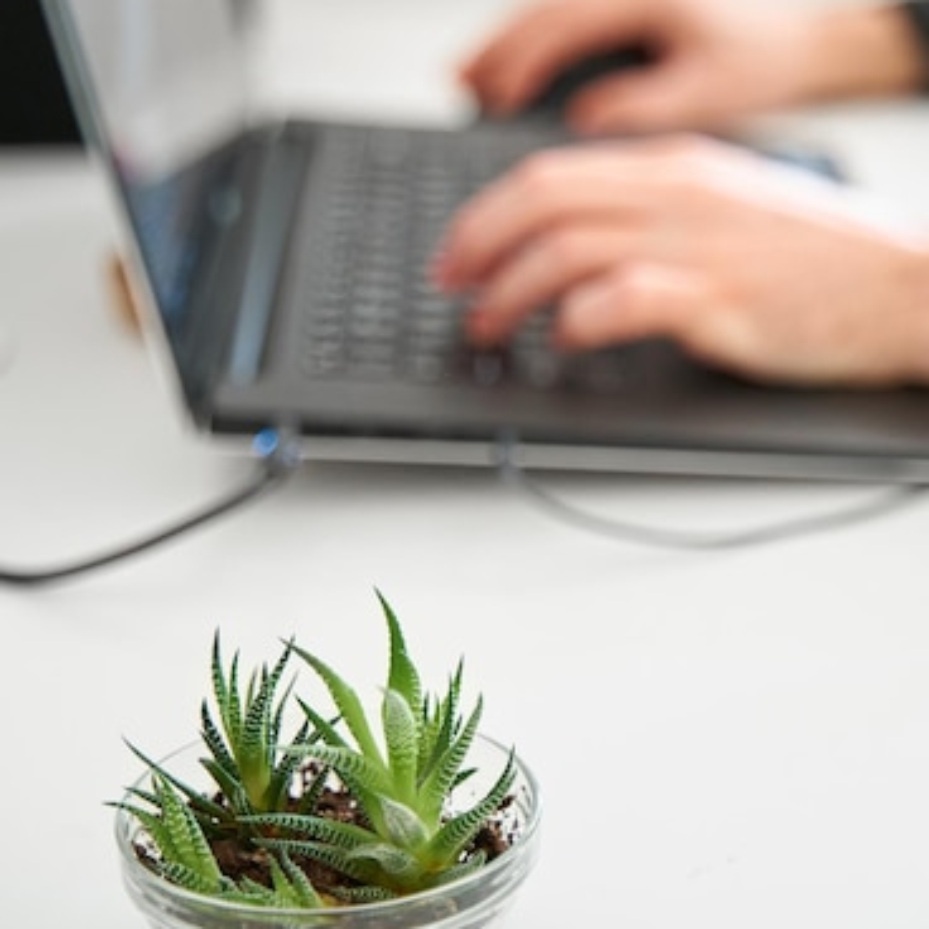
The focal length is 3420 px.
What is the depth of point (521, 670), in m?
0.92
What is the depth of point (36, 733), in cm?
88.8
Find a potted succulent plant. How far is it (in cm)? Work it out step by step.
Position in the image: (329, 839)
Opposite edges: (127, 874), (536, 804)
Span in pixels = sqrt((536 - 127)^2 + (874 - 804)^2) = 415 px
Physical span ≈ 9.4 cm
Distance = focal length * physical span / span in pixels = 3420 * 9.4 / 415 = 77.5 cm
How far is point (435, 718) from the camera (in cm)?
79.3
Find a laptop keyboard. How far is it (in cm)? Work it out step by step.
Position in the image: (397, 284)
Opposite edges: (339, 162), (498, 384)
Span in pixels = sqrt((498 - 339)^2 + (384 - 162)^2) = 273 px
Physical span ≈ 9.2 cm
Distance = focal length * physical span / span in pixels = 3420 * 9.2 / 273 = 115.3 cm
